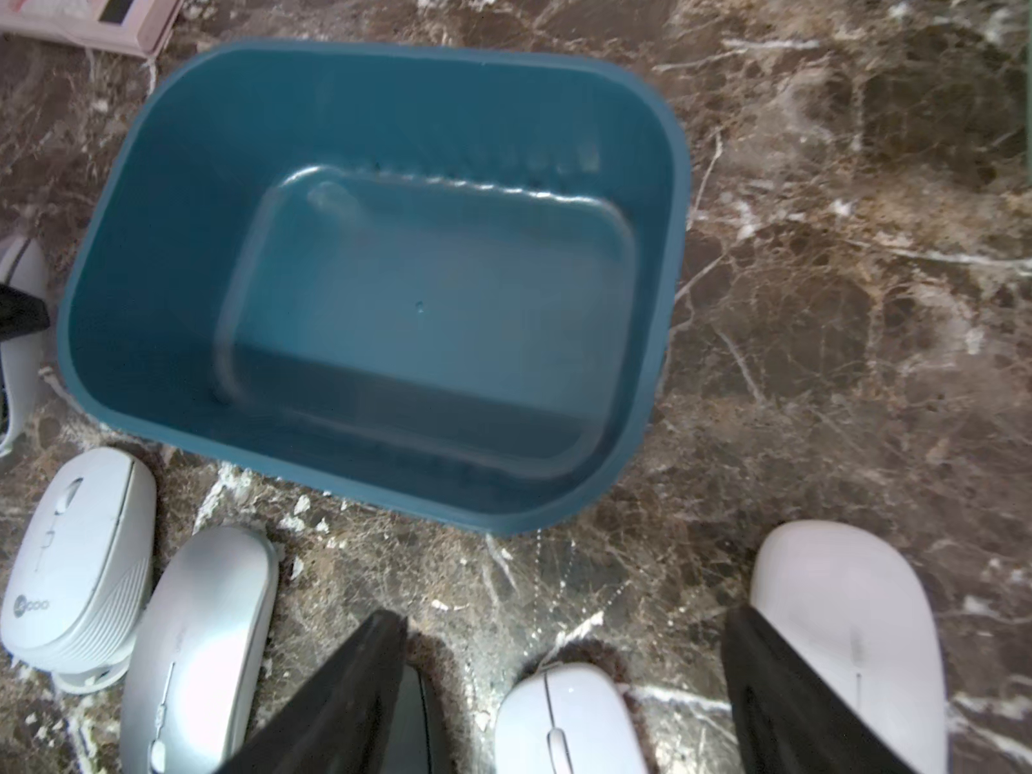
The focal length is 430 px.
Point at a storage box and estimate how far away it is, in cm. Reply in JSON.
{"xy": [143, 235], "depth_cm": 19.8}
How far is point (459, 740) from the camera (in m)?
0.188
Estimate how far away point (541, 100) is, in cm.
18.1
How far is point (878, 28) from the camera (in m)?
0.218
